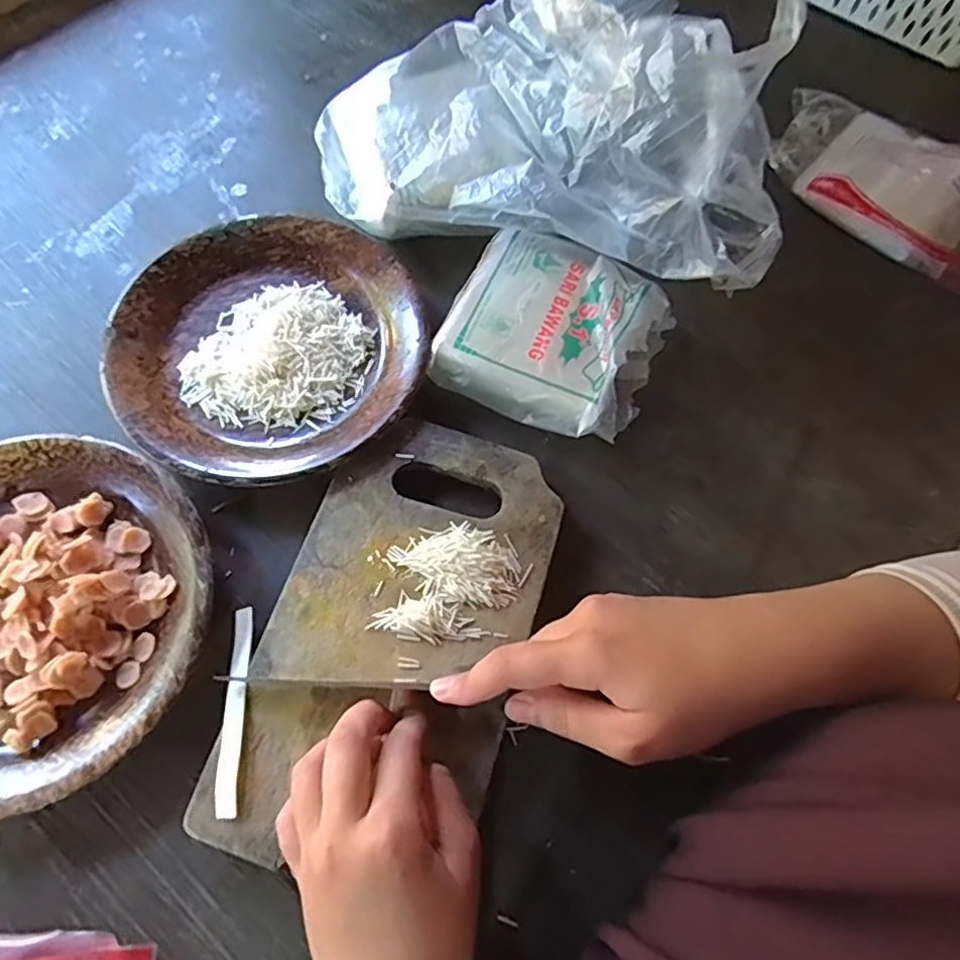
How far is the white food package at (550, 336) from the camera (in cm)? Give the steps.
Edges: (454, 299), (648, 380)
Actual size ~ 13.2 cm
Size in pixels = sqrt((648 - 454)**2 + (380 - 299)**2) = 210 px
Focal length ~ 620 px
Depth = focal length * actual size / size in pixels = 620 * 13.2 / 210 = 39.0 cm
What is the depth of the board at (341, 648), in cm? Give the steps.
Edges: (464, 432), (270, 870)
Actual size ~ 25.1 cm
Size in pixels = sqrt((464 - 270)**2 + (870 - 432)**2) = 479 px
Depth = focal length * actual size / size in pixels = 620 * 25.1 / 479 = 32.5 cm
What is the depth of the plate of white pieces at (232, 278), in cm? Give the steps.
Edges: (101, 356), (429, 354)
Actual size ~ 20.5 cm
Size in pixels = sqrt((429 - 101)**2 + (356 - 354)**2) = 328 px
Depth = focal length * actual size / size in pixels = 620 * 20.5 / 328 = 38.8 cm
